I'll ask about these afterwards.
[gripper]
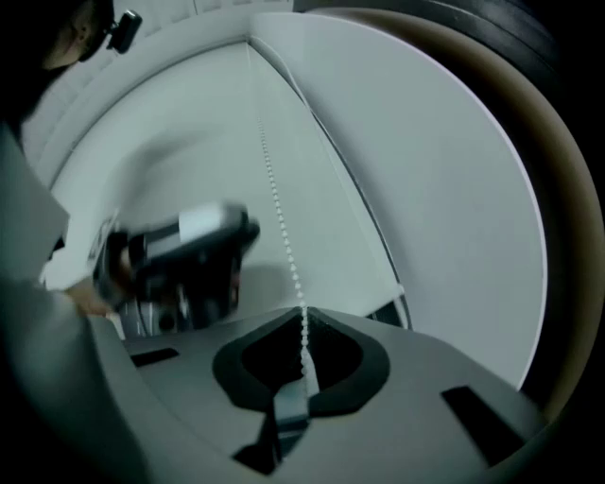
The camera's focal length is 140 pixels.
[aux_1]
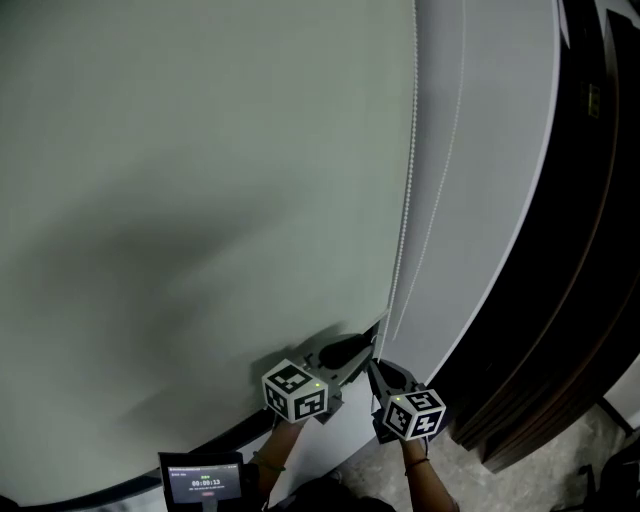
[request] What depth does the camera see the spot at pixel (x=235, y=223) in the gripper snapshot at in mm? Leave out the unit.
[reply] 97
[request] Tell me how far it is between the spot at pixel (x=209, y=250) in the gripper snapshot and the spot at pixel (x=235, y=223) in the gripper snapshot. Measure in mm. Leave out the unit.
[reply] 27
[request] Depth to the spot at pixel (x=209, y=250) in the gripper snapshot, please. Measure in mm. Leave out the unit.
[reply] 92
